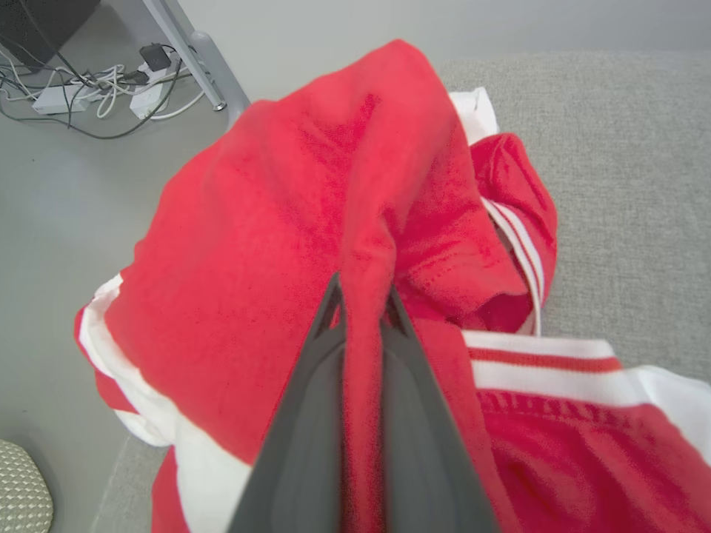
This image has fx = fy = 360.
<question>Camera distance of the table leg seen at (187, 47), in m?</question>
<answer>Roughly 0.679 meters.</answer>
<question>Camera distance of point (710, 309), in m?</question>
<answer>Roughly 0.130 meters.</answer>
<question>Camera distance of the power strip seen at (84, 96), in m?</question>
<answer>Roughly 0.999 meters.</answer>
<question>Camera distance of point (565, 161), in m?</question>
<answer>Roughly 0.179 meters.</answer>
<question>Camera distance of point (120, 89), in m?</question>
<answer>Roughly 0.964 meters.</answer>
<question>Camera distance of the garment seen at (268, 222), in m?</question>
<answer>Roughly 0.130 meters.</answer>
